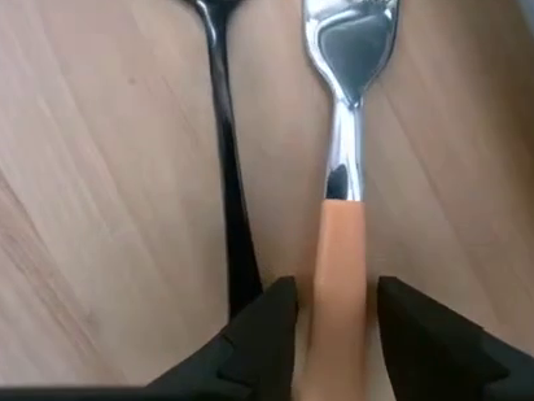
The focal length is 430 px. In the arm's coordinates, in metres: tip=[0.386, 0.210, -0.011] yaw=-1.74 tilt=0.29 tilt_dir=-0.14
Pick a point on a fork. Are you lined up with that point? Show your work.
Fork: pixel (342, 187)
Going straight down, the gripper lands at: (342, 296)
Gap right in the image ≈ -0.001 m
Gap up in the image ≈ 0.027 m
Image right, in the arm's axes = (cos(yaw), sin(yaw)) = (cos(-1.74), sin(-1.74)) = (-0.168, -0.986)
Image up, in the arm's axes = (-sin(yaw), cos(yaw)) = (0.986, -0.168)
Move = gap right × image right + gap up × image up = -0.001 × (-0.168, -0.986) + 0.027 × (0.986, -0.168) = (0.027, -0.004) m
New position = tip + move = (0.386, 0.210) + (0.027, -0.004) = (0.413, 0.206) m
Length of the move = √(0.027² + (-0.004)²) = 0.027 m
Lined up (within 0.02 m)? 0.027 ≥ 0.02, so no
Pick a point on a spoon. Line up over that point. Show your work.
Spoon: pixel (223, 148)
Going straight down, the gripper lands at: (342, 296)
Gap right in the image ≈ -0.028 m
Gap up in the image ≈ 0.036 m
Image right, in the arm's axes = (cos(yaw), sin(yaw)) = (cos(-1.74), sin(-1.74)) = (-0.168, -0.986)
Image up, in the arm's axes = (-sin(yaw), cos(yaw)) = (0.986, -0.168)
Move = gap right × image right + gap up × image up = -0.028 × (-0.168, -0.986) + 0.036 × (0.986, -0.168) = (0.040, 0.022) m
New position = tip + move = (0.386, 0.210) + (0.040, 0.022) = (0.426, 0.232) m
Length of the move = √(0.040² + 0.022²) = 0.046 m
Already lined up (within 0.02 m)? 0.046 ≥ 0.02, so no
